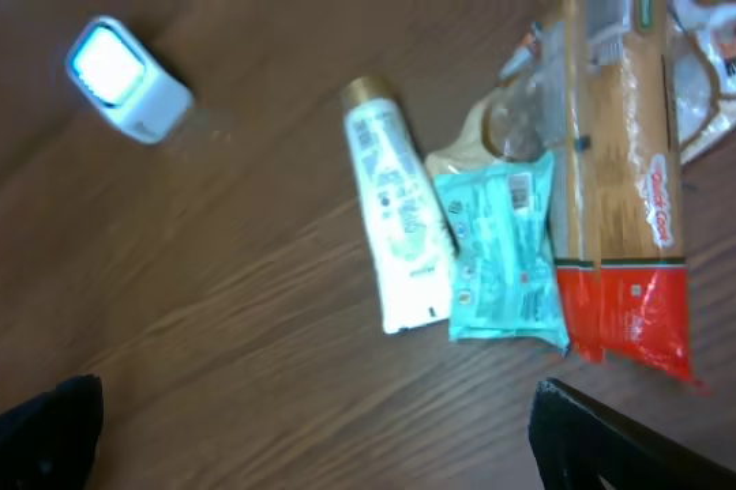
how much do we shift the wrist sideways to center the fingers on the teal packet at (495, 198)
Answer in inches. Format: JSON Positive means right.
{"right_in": 5.0}
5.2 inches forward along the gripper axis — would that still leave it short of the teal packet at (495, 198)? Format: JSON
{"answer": true}
